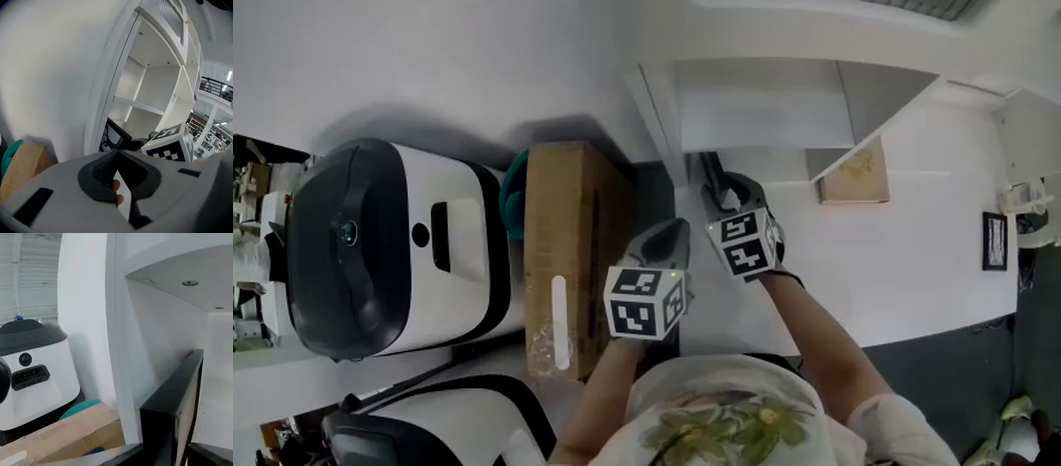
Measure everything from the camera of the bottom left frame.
(1) How far apart, point to point, are the spot at pixel <198, 308> and the cardboard box at pixel <58, 437>? Answer in millimetres.
Solution: about 521mm
(2) How far apart, point to point, are the spot at pixel <120, 413> and the spot at pixel <72, 376>? Answer in millimetres.
Solution: about 630mm
(3) How far apart, point to point, are the spot at pixel <185, 277> and the spot at pixel <168, 300>? Answer in millimetres.
Solution: about 51mm
(4) How far apart, point to point, are the spot at pixel <112, 281> and the spot at pixel <125, 306>? Answer in millimetres.
Solution: about 30mm
(5) Could you estimate how far the cardboard box at pixel <58, 437> is from the camera? Answer in millimetres.
Solution: about 383mm
(6) Do you think the spot at pixel <198, 308> or the spot at pixel <112, 281> is closer to the camera?
Solution: the spot at pixel <112, 281>
(7) What distance is the spot at pixel <125, 306> from the camera at? Answer in millimetres.
Solution: about 112mm
(8) Guess how far the spot at pixel <120, 413> is from the lens. Answer in millimetres.
Solution: about 143mm
